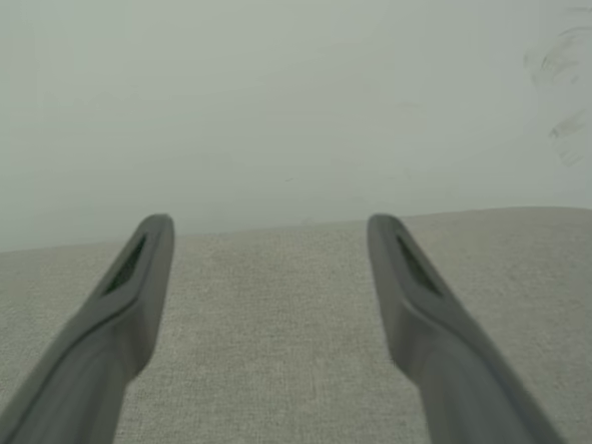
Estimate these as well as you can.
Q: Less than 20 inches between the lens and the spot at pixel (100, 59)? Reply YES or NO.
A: NO
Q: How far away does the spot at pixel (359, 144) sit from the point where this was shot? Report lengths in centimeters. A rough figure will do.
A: 67 centimeters
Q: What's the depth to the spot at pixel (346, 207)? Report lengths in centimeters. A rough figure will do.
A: 71 centimeters
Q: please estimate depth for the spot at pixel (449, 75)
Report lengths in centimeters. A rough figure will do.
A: 63 centimeters
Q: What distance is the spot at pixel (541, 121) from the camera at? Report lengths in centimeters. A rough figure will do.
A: 65 centimeters
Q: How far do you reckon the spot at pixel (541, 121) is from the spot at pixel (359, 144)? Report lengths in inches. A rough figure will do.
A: 9 inches
